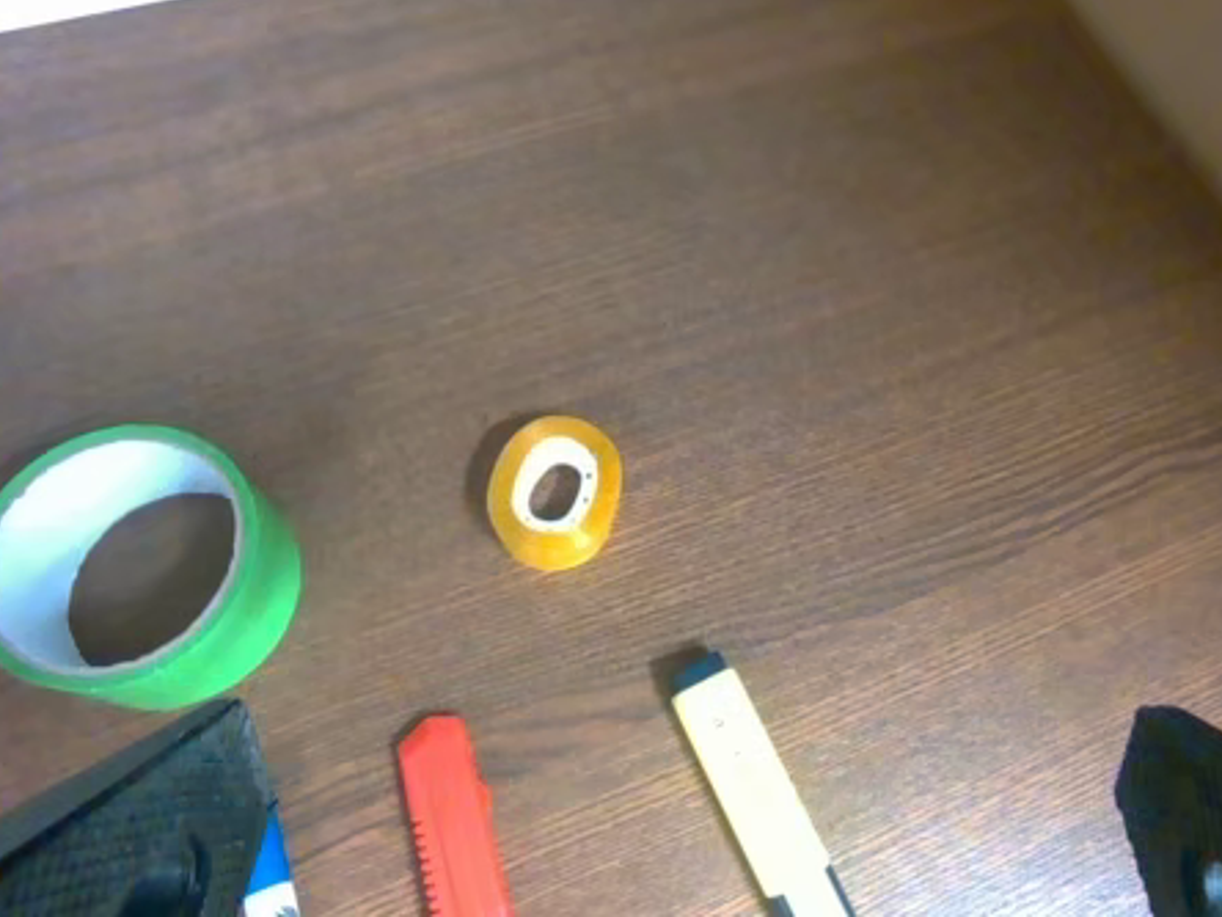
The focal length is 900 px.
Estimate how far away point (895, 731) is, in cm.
34.0
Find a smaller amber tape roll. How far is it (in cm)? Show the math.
Location: (551, 543)
Edges: (554, 417), (554, 568)
Apparent span = 568 − 417 = 151 px
Physical span ≈ 6.0 cm
Distance = focal length × physical span / apparent span = 900 × 6.0 / 151 = 35.8 cm
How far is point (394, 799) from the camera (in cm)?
31.2
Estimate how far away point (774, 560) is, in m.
0.364
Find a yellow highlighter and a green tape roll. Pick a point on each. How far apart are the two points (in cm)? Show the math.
Yellow highlighter: at (716, 711), depth ≈ 32.4 cm
Green tape roll: at (122, 466), depth ≈ 31.7 cm
Gap in the image plane ≈ 23.1 cm
Depth gap = 32.4 − 31.7 = 0.7 cm
Distance = √(gap in the image plane² + depth gap²) = √(23.1² + 0.7²) = 23.1 cm
